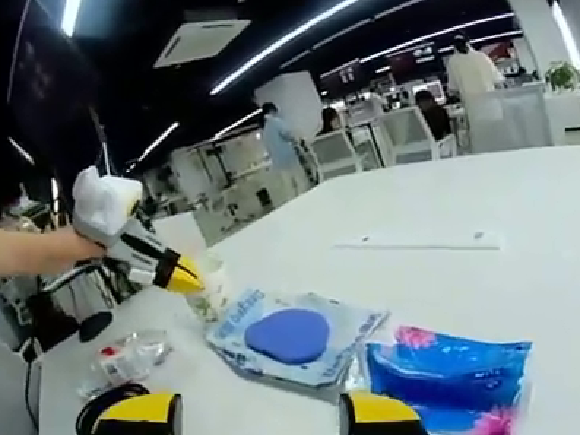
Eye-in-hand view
distance camera the blue packet near (450, 386)
[A] 52.0 centimeters
[B] 9.4 centimeters
[C] 16.6 centimeters
[D] 29.4 centimeters
Answer: C
Which of the spot at pixel (355, 283) and the spot at pixel (363, 367) is at the greater distance from the camera?
[A] the spot at pixel (363, 367)
[B] the spot at pixel (355, 283)
Answer: B
What is the distance between the camera and the spot at pixel (76, 92)?
[A] 96.7 centimeters
[B] 56.7 centimeters
[C] 33.2 centimeters
[D] 19.5 centimeters
Answer: B
